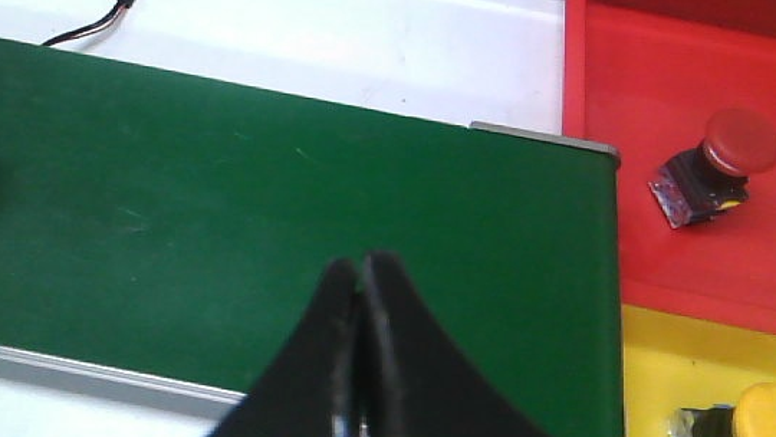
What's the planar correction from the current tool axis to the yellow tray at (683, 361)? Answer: Move 17.0 centimetres to the right and 18.2 centimetres down.
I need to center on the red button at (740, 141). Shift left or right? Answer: Right, that's it.
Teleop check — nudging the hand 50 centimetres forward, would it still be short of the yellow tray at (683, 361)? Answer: no
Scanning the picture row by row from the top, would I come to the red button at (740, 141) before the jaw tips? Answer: Yes.
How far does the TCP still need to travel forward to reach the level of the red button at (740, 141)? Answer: About 24.3 centimetres along the axis.
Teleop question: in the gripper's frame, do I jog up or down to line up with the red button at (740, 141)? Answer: To aim directly at the red button at (740, 141), the end effector must shift, in its own frame, down.
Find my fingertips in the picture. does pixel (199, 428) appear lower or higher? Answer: In the picture, pixel (199, 428) appears lower than the fingertips.
